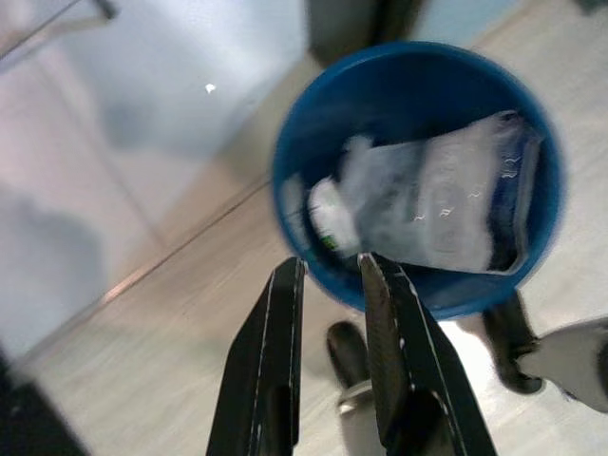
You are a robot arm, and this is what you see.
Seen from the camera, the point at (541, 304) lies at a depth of 61.7 cm.
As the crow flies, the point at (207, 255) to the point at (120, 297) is 16.8 cm.
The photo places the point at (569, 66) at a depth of 67.5 cm.
